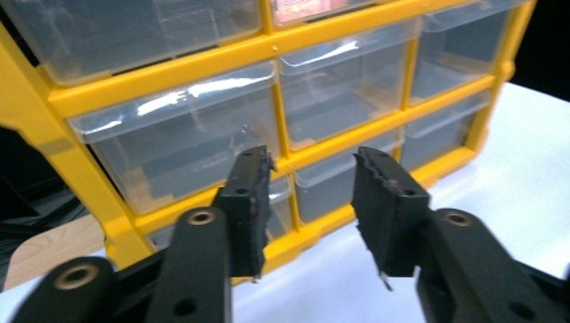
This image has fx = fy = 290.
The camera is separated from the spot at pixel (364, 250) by 0.296m.
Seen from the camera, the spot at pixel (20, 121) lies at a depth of 0.132m.
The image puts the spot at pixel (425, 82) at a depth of 0.263m.
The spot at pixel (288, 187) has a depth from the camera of 0.243m.
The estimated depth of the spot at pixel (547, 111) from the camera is 0.435m.
